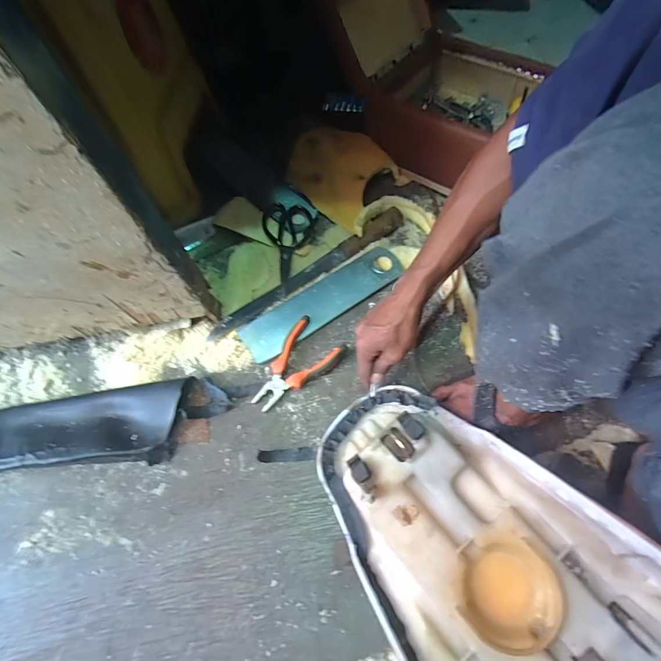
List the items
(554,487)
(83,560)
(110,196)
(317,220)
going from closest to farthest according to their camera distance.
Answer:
(110,196)
(554,487)
(83,560)
(317,220)

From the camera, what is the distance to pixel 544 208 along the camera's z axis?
175 mm

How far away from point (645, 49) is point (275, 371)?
18.99 inches

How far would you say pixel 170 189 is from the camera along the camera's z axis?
0.650 meters

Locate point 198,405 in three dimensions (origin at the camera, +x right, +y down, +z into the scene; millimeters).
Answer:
(-200, 114, 540)

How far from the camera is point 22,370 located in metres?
0.569

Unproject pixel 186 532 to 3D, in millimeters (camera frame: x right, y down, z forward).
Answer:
(-187, 262, 459)

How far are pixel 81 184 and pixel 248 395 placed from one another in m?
0.335

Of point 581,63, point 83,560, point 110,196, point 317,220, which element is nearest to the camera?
point 581,63

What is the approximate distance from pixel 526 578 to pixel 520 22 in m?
1.429

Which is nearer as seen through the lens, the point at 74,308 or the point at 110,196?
the point at 110,196

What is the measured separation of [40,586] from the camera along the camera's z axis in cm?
43.6

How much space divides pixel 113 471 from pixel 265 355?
265mm

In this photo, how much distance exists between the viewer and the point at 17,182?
31.3 centimetres

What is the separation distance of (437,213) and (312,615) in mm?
661

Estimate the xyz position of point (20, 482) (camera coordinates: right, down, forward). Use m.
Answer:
(-0.431, 0.211, 0.492)

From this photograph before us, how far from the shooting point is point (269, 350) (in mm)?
574

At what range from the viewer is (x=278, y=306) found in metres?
0.606

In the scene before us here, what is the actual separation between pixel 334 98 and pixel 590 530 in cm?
90.2

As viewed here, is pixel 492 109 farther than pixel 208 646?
Yes

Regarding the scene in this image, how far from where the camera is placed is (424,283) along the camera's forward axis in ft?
1.386

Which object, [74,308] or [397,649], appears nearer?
[397,649]

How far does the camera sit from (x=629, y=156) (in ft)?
0.444
